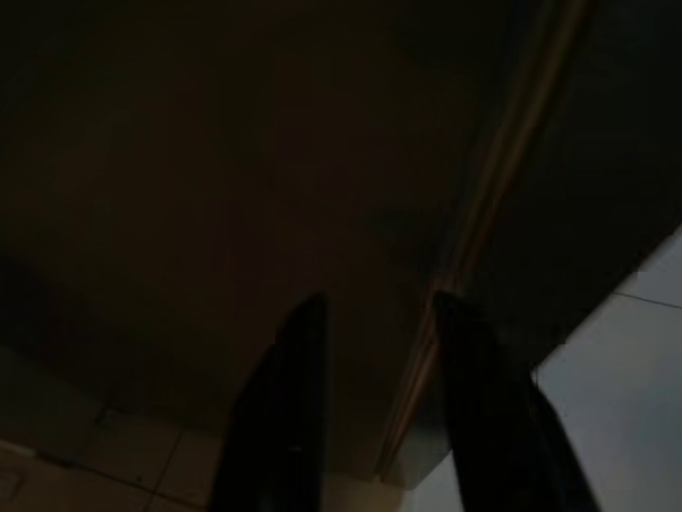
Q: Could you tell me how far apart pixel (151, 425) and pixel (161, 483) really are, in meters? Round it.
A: Just about 0.10 m.
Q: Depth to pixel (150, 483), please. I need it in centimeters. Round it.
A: It's about 82 cm away.
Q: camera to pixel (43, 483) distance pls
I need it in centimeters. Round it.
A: Its depth is about 83 cm.
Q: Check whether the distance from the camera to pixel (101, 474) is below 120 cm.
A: yes
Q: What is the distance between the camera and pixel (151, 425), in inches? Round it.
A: Around 34 in.
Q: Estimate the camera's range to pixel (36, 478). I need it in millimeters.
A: Pixel (36, 478) sits about 834 mm away.
